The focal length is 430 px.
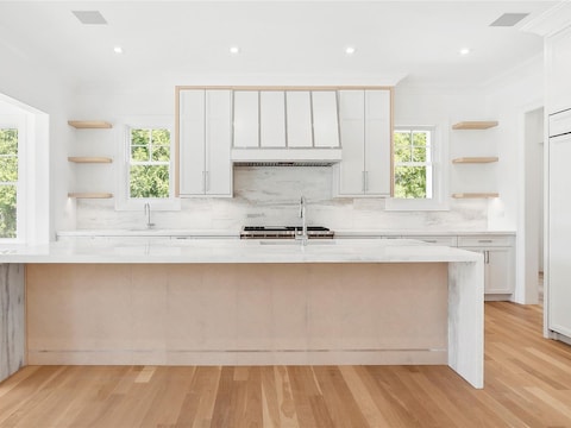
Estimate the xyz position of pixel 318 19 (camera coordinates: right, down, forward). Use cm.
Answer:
(27, -164, 364)

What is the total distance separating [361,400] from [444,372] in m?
0.73

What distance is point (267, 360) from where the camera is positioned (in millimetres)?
2878

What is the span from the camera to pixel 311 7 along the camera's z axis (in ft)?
11.3

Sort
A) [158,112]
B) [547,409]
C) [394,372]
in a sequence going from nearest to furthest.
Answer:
[547,409] < [394,372] < [158,112]

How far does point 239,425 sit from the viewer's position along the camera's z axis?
2.09m

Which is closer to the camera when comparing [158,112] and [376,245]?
[376,245]

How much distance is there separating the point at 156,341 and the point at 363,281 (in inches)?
57.0

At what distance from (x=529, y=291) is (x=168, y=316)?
417 centimetres

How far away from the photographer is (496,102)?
5487 mm

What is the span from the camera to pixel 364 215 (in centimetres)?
553

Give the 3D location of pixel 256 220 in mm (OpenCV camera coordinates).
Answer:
(-371, 82, 5399)

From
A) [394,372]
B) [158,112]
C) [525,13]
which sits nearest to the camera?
[394,372]

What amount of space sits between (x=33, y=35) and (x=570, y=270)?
4965mm

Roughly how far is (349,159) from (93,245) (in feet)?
10.4

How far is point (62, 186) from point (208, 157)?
1793 mm

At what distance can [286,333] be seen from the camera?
9.49 feet

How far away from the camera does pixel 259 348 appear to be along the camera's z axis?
113 inches

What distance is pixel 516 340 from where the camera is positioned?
3590 mm

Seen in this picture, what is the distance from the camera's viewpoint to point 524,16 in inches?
142

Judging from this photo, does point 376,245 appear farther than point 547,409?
Yes

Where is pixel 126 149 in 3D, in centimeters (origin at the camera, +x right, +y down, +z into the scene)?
(-203, -83, 541)
